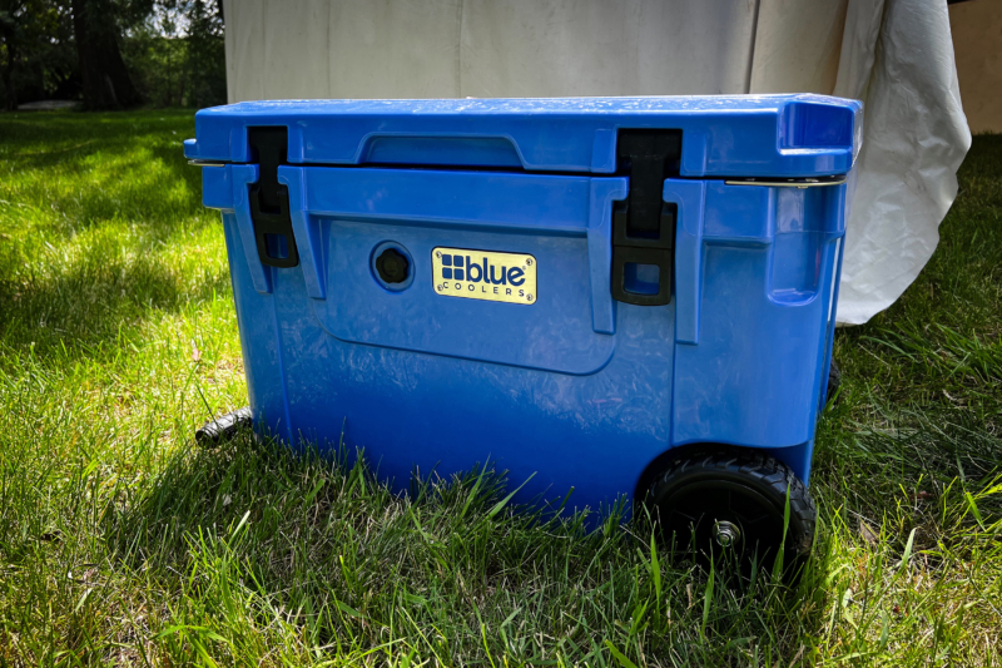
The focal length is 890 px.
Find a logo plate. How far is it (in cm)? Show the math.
Location: (485, 275)
Edge pixels: (432, 268), (535, 282)
Span in pixels = √((535 − 432)² + (282 − 268)²) = 104 px
True span ≈ 10.7 cm
Depth = focal length × true span ÷ span in pixels = 890 × 10.7 ÷ 104 = 91.6 cm
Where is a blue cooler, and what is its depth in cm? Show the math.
Location: (545, 291)
Edge pixels: (229, 241), (831, 336)
Span in pixels = √((831 − 229)² + (336 − 241)²) = 609 px
True span ≈ 61.8 cm
Depth = focal length × true span ÷ span in pixels = 890 × 61.8 ÷ 609 = 90.3 cm
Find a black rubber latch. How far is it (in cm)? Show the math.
Location: (645, 212)
Edge pixels: (640, 305), (650, 129)
Span in pixels = √((650 − 640)² + (305 − 129)²) = 176 px
True span ≈ 16.3 cm
Depth = focal length × true span ÷ span in pixels = 890 × 16.3 ÷ 176 = 82.4 cm
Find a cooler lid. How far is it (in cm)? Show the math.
Location: (550, 130)
Edge pixels: (199, 130), (861, 135)
Span in pixels = √((861 − 199)² + (135 − 130)²) = 662 px
True span ≈ 62.8 cm
Depth = focal length × true span ÷ span in pixels = 890 × 62.8 ÷ 662 = 84.4 cm
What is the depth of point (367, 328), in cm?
100.6
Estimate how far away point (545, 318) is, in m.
0.908
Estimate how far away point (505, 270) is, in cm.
91.2
